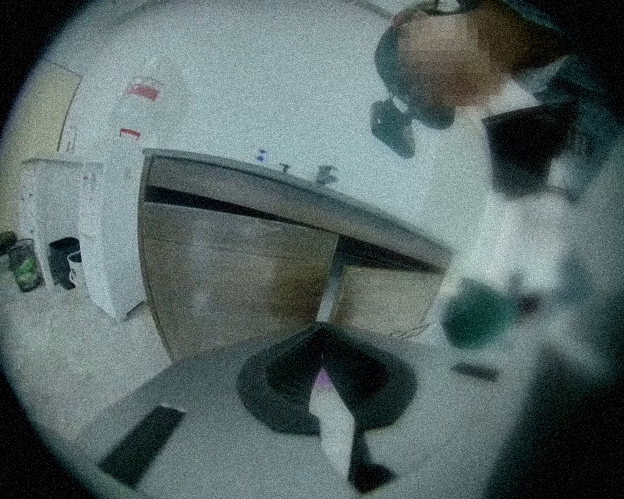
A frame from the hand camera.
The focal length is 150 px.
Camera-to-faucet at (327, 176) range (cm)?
approx. 54.0 cm
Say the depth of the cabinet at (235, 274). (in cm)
approx. 24.5 cm
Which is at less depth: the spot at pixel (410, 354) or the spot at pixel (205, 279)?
the spot at pixel (410, 354)
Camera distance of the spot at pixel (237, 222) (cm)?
approx. 22.3 cm
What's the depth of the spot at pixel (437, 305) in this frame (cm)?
approx. 124.2 cm
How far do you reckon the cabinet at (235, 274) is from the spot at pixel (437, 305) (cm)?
approx. 182.4 cm
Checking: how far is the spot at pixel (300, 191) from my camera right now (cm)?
approx. 23.0 cm
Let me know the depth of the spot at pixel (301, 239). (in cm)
approx. 25.7 cm
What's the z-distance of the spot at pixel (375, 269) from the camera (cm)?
approx. 27.3 cm
